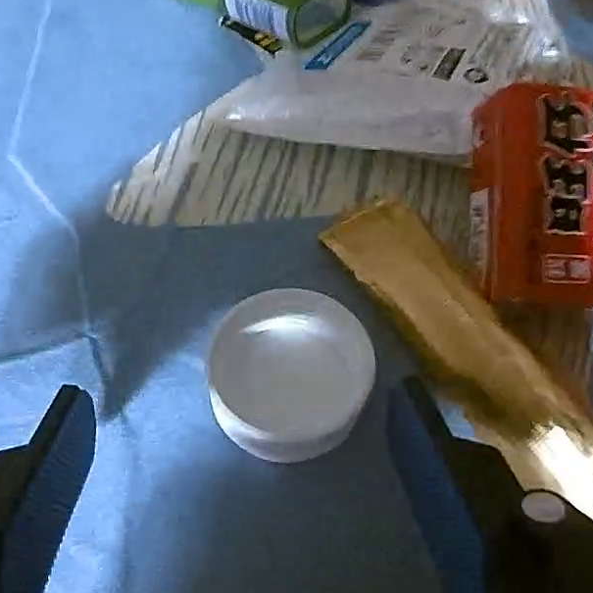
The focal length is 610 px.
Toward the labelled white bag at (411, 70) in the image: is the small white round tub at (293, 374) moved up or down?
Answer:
Up
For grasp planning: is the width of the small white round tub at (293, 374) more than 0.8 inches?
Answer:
Yes
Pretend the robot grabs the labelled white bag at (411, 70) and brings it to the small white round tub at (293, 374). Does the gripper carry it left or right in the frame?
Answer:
Left
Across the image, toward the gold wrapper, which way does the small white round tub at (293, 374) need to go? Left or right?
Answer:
Right
